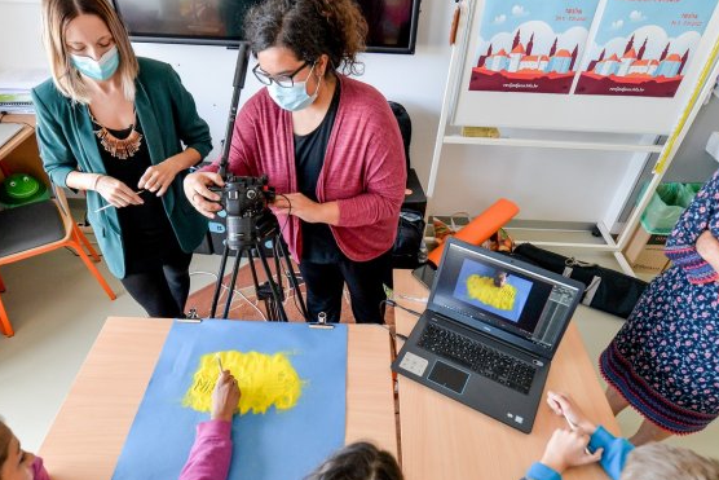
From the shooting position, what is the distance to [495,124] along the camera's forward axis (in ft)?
8.48

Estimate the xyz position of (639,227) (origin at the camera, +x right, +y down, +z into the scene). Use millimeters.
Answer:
(1672, -70, 2933)

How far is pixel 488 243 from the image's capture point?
9.11ft

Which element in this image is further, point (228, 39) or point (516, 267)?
point (228, 39)

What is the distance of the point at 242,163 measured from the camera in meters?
1.46

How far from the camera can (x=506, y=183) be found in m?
3.10

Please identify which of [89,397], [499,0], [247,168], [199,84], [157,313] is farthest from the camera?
[199,84]

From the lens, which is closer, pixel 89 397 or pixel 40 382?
pixel 89 397

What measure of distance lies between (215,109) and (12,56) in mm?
1097

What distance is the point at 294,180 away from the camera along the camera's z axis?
143 centimetres

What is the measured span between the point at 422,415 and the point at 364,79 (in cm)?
199

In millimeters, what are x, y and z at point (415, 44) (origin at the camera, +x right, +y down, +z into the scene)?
(288, -990, 2581)

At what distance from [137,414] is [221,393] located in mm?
214

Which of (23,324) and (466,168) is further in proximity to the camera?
(466,168)

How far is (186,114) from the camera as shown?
163cm

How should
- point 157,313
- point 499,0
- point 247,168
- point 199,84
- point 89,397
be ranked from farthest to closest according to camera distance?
1. point 199,84
2. point 499,0
3. point 157,313
4. point 247,168
5. point 89,397

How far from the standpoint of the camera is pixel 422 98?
2783mm

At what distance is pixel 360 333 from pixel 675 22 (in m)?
2.07

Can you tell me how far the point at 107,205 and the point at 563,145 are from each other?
7.16 ft

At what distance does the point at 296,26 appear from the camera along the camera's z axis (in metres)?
1.20

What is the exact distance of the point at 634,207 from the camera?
307 cm

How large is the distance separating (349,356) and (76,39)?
1129mm

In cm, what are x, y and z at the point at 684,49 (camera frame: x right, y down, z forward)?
(151, -87, 233)
